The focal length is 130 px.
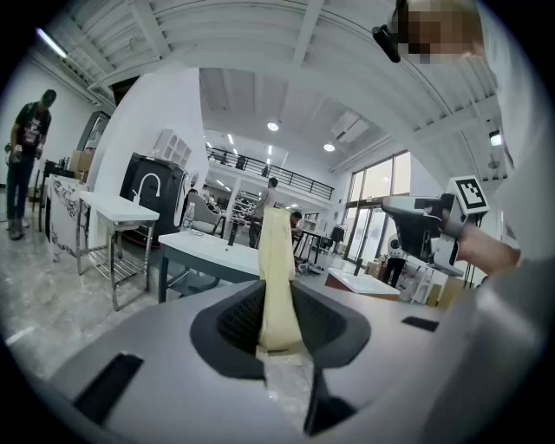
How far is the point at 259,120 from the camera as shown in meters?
5.44

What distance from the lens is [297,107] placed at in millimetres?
4411

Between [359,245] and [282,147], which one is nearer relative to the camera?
[359,245]

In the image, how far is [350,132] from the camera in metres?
4.32

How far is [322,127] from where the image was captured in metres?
4.96

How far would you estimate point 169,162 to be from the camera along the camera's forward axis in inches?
44.65

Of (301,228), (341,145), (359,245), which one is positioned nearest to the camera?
(301,228)

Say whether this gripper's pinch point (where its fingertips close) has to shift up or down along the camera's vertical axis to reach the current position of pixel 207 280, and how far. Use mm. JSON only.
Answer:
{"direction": "down", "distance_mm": 433}

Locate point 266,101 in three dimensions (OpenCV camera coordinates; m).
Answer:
(-0.444, -5.040, 4.473)

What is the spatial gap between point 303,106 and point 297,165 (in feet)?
9.35

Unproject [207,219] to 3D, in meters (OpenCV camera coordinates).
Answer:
(-0.726, 0.007, 1.274)

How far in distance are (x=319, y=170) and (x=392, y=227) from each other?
15.023 ft

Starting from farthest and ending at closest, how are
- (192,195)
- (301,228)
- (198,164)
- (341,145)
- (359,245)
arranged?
1. (341,145)
2. (359,245)
3. (198,164)
4. (301,228)
5. (192,195)

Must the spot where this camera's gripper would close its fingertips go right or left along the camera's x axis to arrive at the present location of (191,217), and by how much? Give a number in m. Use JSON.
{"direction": "left", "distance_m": 0.552}

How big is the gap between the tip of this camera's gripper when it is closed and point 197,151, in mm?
4308

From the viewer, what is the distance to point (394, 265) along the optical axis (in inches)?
78.19

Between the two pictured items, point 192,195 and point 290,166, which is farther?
point 290,166

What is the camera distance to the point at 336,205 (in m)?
6.37

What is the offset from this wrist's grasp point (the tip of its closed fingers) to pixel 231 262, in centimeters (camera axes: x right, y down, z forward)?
(-23.3, 16.3, 50.6)

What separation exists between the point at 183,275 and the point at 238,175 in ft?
19.31

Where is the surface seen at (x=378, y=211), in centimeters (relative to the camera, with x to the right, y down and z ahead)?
(377.2, -29.9, 414.0)

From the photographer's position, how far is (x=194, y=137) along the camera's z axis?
2.77 metres

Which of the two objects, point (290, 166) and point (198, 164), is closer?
point (198, 164)

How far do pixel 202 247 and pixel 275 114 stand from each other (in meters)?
6.61

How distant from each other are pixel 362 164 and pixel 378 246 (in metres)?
3.98

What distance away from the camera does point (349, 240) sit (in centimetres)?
515.1

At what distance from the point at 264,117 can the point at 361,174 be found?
542.7cm
